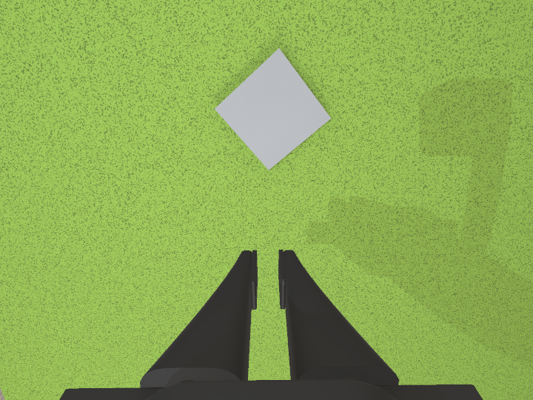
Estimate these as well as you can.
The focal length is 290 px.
(1) How far left/right must the TCP travel to sit in line with the spot at pixel (184, 4)?
[A] 6cm to the left
[B] 6cm to the right
Solution: A
(2) Left of the end effector or right of it, where's the spot at pixel (145, 31)?
[A] right
[B] left
Solution: B
(3) What distance is the tile from the robot's fingertips?
[A] 15cm
[B] 36cm
[C] 23cm
Solution: A
(4) My fingers vs the spot at pixel (340, 212): how far apart, left to right?
[A] 7cm to the right
[B] 7cm to the left
Solution: A
(5) How far in the gripper's pointing direction does the spot at pixel (145, 31) lie beyond the fingertips?
[A] 16cm
[B] 9cm
Solution: A
(6) From the wrist camera's point of view, how high or low is the spot at pixel (184, 4) relative to the gripper's aim?
[A] 11cm up
[B] 11cm down
Solution: A
(7) Teleop check: in the wrist view, should I jog up or down to line up with the spot at pixel (145, 31), and how far?
[A] 9cm down
[B] 9cm up
Solution: B
(8) What's the along-axis gap between the gripper tips and the spot at pixel (184, 4)?
[A] 2cm
[B] 8cm
[C] 16cm
[D] 4cm
Solution: C
